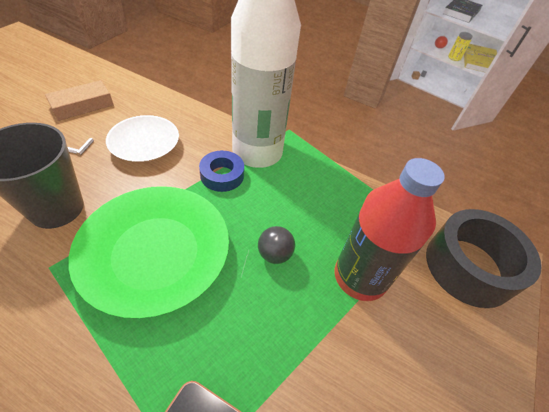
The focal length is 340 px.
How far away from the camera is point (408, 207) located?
0.904ft

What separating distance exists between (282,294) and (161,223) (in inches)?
6.64

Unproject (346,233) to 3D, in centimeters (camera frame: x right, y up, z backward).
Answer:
(9.1, -3.5, -43.5)

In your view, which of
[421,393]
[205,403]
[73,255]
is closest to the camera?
[205,403]

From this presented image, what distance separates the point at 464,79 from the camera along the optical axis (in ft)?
6.830

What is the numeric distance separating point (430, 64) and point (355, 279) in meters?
2.232

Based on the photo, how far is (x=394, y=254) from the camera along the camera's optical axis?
302mm

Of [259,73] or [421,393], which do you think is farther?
[259,73]

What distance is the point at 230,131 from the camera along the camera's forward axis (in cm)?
53.9

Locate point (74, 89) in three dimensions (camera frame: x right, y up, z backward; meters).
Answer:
(-0.311, 0.181, -0.533)

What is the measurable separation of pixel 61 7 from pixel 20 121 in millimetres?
1770

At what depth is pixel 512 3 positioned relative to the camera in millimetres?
1752

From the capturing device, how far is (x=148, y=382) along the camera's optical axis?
31.1cm

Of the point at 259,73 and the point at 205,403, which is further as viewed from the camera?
the point at 259,73

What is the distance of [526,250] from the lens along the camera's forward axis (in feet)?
1.256

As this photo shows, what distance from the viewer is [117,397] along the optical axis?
0.991 ft

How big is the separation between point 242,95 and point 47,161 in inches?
9.56

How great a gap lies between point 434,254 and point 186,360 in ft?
0.972

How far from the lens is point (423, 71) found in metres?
2.046

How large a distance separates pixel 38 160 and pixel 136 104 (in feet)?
0.666

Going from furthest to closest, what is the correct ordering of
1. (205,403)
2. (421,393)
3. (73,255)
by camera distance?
(73,255), (421,393), (205,403)

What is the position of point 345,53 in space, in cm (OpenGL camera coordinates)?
(44.9, 96.6, -216.9)
